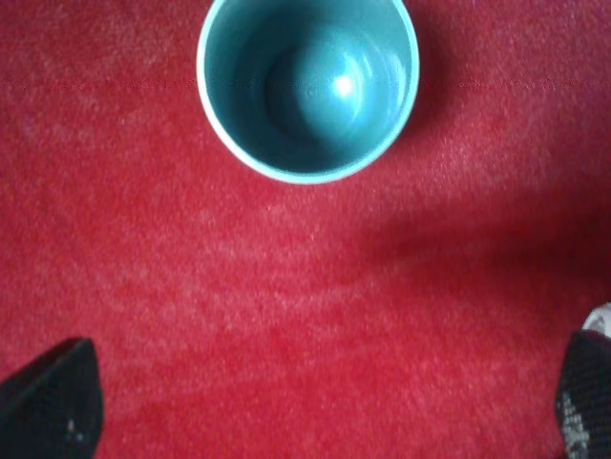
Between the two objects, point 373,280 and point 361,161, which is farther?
point 373,280

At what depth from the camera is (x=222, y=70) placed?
0.735 ft

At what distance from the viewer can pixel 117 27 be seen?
292 millimetres

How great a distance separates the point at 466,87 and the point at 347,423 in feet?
0.624

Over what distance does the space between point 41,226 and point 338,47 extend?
0.181m

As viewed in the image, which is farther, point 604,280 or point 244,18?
point 604,280

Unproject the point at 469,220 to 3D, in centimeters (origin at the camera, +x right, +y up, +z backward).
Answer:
(8.6, 0.3, -30.5)

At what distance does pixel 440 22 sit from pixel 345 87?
0.057 meters

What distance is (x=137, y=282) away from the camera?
1.028ft

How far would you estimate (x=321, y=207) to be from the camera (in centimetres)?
30.5

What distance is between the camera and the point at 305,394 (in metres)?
0.322

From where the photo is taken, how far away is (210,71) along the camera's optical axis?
20.0 centimetres

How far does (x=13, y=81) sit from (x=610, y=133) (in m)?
0.304

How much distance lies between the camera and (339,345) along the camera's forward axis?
0.317 m

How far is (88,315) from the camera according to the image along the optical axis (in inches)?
12.48

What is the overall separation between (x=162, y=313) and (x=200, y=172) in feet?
0.260

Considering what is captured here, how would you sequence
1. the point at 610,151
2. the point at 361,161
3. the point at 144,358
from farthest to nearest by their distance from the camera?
1. the point at 144,358
2. the point at 610,151
3. the point at 361,161

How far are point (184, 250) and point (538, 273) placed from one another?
7.38 inches

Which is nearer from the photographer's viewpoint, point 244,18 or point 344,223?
point 244,18

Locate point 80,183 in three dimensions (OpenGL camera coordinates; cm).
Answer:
(-11.7, 2.3, -30.6)

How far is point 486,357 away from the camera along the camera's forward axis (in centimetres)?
31.6

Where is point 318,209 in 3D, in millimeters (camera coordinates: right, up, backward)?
(7, 9, -305)

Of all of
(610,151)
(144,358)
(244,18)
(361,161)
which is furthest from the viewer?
(144,358)
